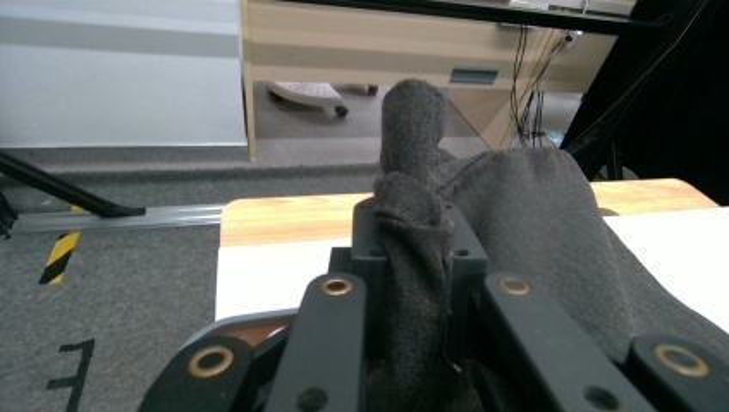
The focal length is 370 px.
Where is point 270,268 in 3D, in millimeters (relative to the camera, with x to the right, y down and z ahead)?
(-92, 61, 366)

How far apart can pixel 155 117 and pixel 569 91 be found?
169.7 cm

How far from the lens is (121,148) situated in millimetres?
1400

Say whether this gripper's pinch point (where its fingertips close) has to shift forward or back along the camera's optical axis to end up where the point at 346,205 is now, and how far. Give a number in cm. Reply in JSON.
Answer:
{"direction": "forward", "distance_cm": 36.9}

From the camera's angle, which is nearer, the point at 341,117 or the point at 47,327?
the point at 47,327

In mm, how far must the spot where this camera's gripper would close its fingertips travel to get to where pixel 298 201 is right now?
375

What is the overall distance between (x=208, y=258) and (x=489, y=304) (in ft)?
3.788

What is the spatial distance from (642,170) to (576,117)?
0.335m

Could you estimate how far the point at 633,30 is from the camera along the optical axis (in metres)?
1.142

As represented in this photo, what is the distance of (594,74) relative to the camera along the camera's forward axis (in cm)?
164.6

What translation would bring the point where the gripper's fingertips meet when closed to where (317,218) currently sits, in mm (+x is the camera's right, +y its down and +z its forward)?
(-68, 8, 344)

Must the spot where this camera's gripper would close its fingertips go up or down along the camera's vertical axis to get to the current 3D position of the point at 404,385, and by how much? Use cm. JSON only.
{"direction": "down", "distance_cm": 3.2}

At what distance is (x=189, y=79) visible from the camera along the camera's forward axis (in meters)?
1.206

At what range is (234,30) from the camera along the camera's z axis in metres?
1.145

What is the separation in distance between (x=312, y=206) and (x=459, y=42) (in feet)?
3.937

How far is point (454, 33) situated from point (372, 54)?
0.321 meters

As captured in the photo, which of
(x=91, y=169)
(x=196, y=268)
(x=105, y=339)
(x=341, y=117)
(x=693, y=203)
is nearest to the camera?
(x=693, y=203)

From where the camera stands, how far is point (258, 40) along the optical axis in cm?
122.4

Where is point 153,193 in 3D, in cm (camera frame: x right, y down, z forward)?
(-71.9, -4.5, 126.4)

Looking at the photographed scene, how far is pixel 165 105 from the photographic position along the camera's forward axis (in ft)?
4.068

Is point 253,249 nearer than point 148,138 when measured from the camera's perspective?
Yes

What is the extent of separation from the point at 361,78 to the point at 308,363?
4.729 feet

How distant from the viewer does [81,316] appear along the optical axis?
0.920 m

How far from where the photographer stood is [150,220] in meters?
1.164

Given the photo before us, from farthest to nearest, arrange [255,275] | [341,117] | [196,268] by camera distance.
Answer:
[341,117], [196,268], [255,275]

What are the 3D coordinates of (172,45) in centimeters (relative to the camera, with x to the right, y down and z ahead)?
(-58.5, -49.0, 112.7)

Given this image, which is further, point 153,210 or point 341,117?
point 341,117
